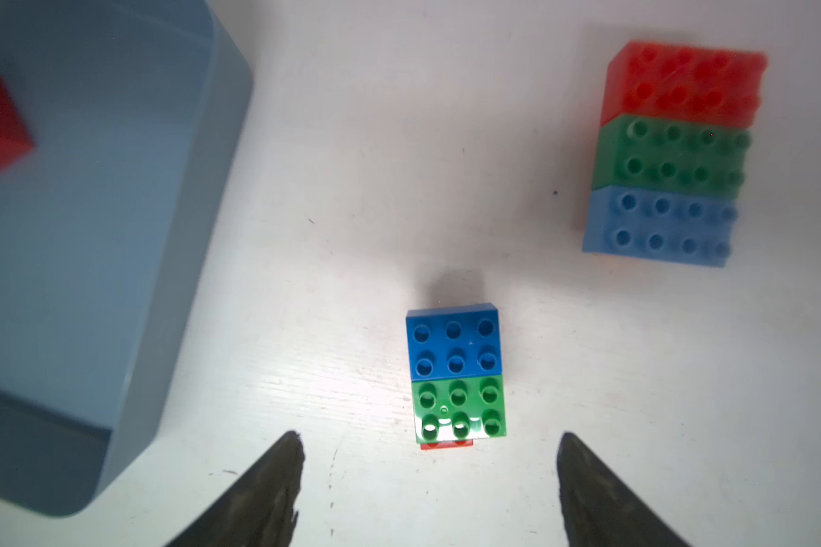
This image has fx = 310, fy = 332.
Relative to the red lego brick at pixel 695,85, does the gripper go toward or away from it when sliding slightly right in the camera's view?
toward
If the blue brick at pixel 453,337 is towed to the right on screen, is it being pulled toward the green brick at pixel 652,154?
yes
Looking at this photo, which side of the blue brick at pixel 453,337 holds the red lego brick at pixel 695,85, left or right?
right
Taking image rows numbered from the bottom, is the row of the blue brick at pixel 453,337 minus the row of the red lego brick at pixel 695,85 negative or positive?
negative
